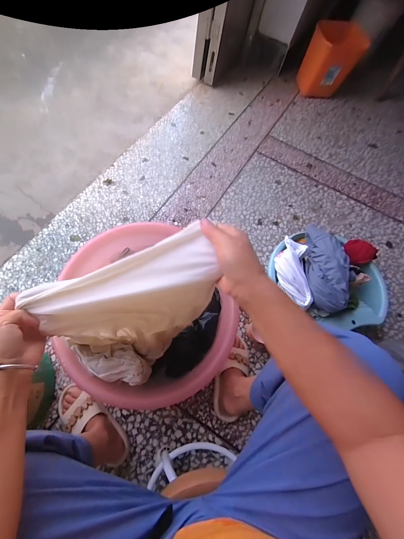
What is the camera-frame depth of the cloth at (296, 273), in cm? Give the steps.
Edges: (288, 236), (295, 303)
True size across the line of sight: about 19.6 cm
Size in pixels = sqrt((295 - 288)^2 + (303 - 236)^2) = 67 px
Focal length: about 230 px
Distance = focal length * true size / size in pixels = 230 * 19.6 / 67 = 67.3 cm
